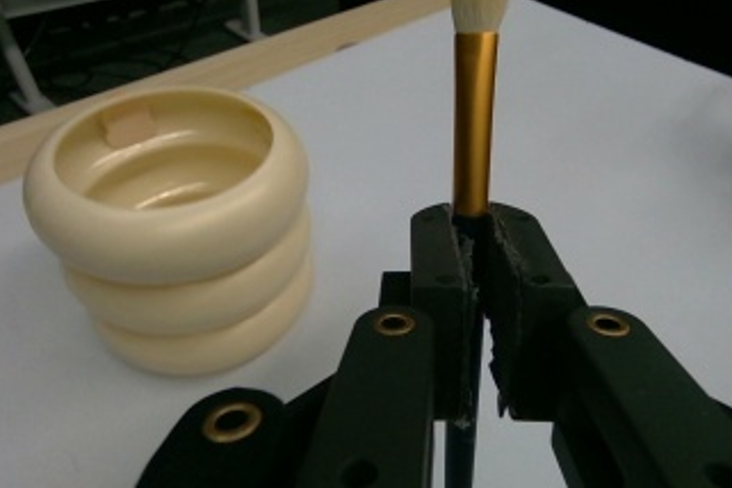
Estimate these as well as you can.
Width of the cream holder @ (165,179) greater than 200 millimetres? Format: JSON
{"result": false}
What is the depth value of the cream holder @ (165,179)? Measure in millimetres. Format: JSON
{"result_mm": 246}
